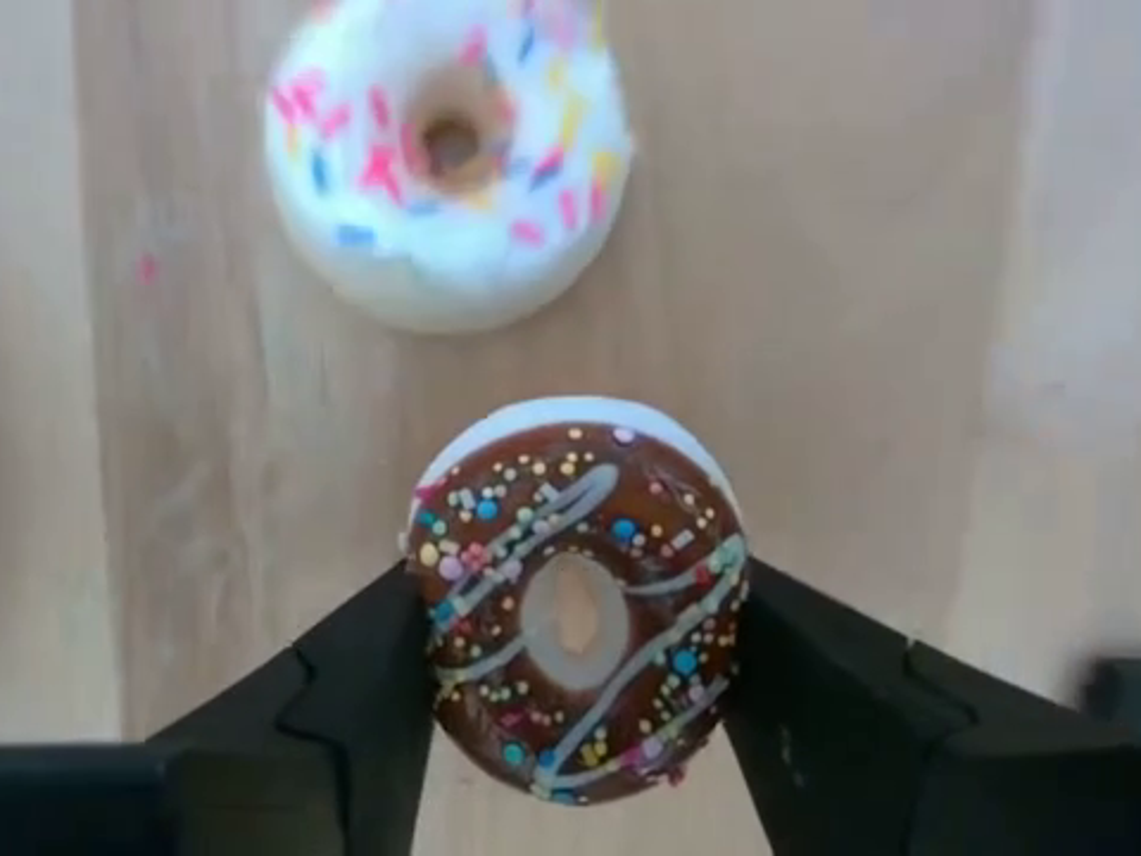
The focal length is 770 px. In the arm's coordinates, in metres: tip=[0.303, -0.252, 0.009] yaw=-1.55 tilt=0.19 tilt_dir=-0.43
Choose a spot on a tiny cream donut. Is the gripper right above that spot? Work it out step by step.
Tiny cream donut: pixel (448, 143)
Spot straight below the gripper: (564, 569)
Error right in the image: about -0.016 m
Error up in the image: about 0.058 m
Image right, in the arm's axes = (cos(yaw), sin(yaw)) = (cos(-1.55), sin(-1.55)) = (0.021, -1.000)
Image up, in the arm's axes = (-sin(yaw), cos(yaw)) = (1.000, 0.021)
Move = error right * image right + error up * image up = -0.016 * (0.021, -1.000) + 0.058 * (1.000, 0.021) = (0.058, 0.017) m
Target = tip + move = (0.303, -0.252) + (0.058, 0.017) = (0.361, -0.235) m
Distance to move = sqrt(0.058^2 + 0.017^2) = 0.060 m
Lined up (within 0.02 m)? 0.060 >= 0.02, so no
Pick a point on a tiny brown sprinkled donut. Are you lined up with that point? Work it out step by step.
Tiny brown sprinkled donut: pixel (574, 605)
Spot straight below the gripper: (564, 569)
Error right in the image: about -0.003 m
Error up in the image: about 0.004 m
Image right, in the arm's axes = (cos(yaw), sin(yaw)) = (cos(-1.55), sin(-1.55)) = (0.021, -1.000)
Image up, in the arm's axes = (-sin(yaw), cos(yaw)) = (1.000, 0.021)
Move = error right * image right + error up * image up = -0.003 * (0.021, -1.000) + 0.004 * (1.000, 0.021) = (0.004, 0.003) m
Target = tip + move = (0.303, -0.252) + (0.004, 0.003) = (0.307, -0.249) m
Distance to move = sqrt(0.004^2 + 0.003^2) = 0.005 m
Lined up (within 0.02 m)? 0.005 < 0.02, so yes
